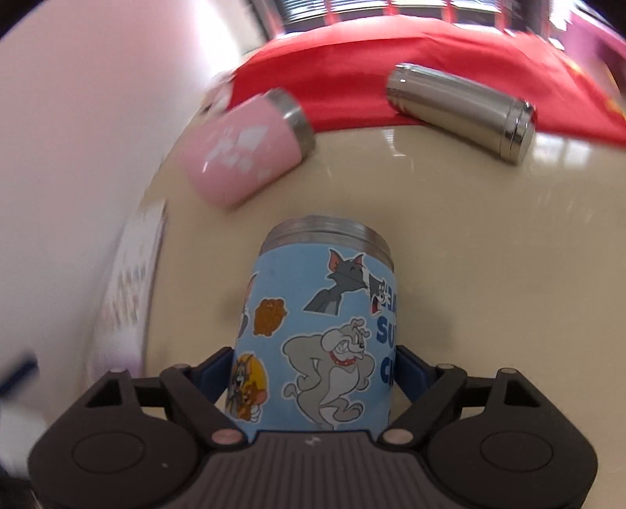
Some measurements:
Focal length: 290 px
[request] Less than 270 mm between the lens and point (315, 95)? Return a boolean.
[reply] false
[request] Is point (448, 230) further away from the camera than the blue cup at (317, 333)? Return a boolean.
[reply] true
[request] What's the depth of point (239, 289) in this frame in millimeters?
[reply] 238 mm
